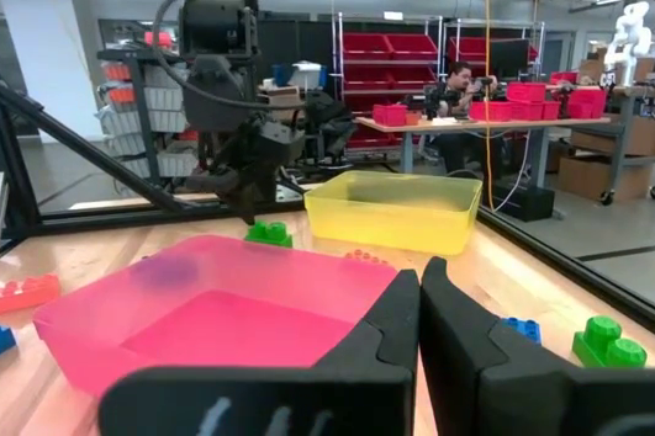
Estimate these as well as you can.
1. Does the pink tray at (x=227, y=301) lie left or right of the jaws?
left
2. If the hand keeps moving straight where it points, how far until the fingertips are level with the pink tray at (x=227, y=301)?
0.291 m
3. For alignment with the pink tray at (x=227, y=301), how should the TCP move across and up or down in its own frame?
0.179 m to the left, 0.192 m down
